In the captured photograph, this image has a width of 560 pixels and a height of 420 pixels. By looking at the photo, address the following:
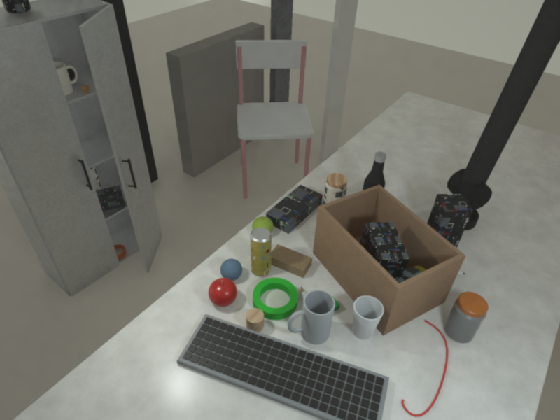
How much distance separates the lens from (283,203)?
127.1 cm

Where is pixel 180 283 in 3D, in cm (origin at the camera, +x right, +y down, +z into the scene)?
(-25.4, 18.8, 107.2)

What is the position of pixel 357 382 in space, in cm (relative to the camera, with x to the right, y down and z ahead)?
(16.0, 35.7, 86.4)

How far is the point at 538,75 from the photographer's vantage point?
3.197ft

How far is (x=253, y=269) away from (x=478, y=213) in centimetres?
70.9

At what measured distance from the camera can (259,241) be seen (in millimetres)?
1009

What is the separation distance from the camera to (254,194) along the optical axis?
2.691 m

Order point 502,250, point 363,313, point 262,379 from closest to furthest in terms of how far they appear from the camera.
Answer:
point 262,379 → point 363,313 → point 502,250

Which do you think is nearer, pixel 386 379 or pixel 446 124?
pixel 386 379

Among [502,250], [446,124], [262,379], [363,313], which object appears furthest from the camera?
[446,124]

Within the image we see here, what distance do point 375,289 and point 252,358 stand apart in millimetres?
310

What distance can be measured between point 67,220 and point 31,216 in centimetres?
15.0

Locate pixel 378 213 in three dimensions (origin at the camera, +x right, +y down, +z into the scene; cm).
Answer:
(27.3, 1.1, 116.1)

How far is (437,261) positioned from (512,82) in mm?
466

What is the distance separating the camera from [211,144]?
9.238ft

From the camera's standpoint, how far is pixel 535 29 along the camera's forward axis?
93.0cm

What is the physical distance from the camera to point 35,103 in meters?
1.512

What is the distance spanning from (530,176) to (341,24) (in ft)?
4.744

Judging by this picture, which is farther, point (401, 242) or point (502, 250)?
point (502, 250)

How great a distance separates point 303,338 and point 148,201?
54.93 inches

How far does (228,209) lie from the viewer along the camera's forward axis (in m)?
2.572

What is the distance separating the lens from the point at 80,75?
180.9 cm
